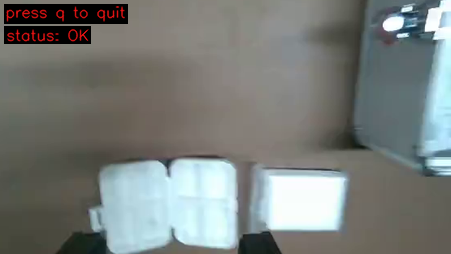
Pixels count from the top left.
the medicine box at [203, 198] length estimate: 167 millimeters
